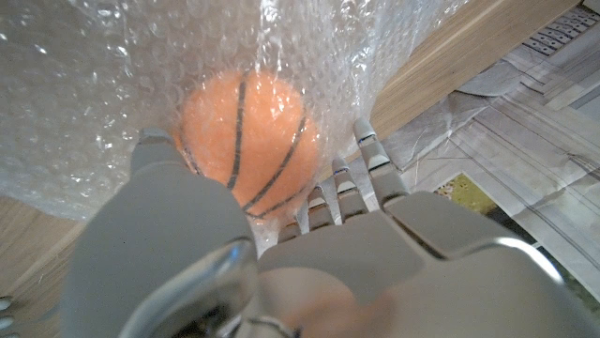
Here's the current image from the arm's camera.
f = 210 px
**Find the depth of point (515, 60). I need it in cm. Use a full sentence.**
The distance from the camera to point (515, 60) is 42.3cm.

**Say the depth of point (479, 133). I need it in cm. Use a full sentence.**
Point (479, 133) lies at roughly 40.8cm from the camera.

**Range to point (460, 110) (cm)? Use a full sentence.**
The estimated depth of point (460, 110) from the camera is 44.3cm.

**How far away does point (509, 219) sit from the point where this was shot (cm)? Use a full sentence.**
The distance from the camera to point (509, 219) comes out to 31.8cm.

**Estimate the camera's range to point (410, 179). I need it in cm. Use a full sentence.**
Along the camera's viewing axis, point (410, 179) is 43.5cm out.

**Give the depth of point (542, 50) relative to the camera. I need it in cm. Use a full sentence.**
The depth of point (542, 50) is 40.6cm.

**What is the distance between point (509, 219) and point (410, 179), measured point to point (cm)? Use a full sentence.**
The actual distance between point (509, 219) and point (410, 179) is close to 15.5cm.

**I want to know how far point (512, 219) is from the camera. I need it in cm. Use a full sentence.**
The distance from the camera to point (512, 219) comes out to 31.6cm.

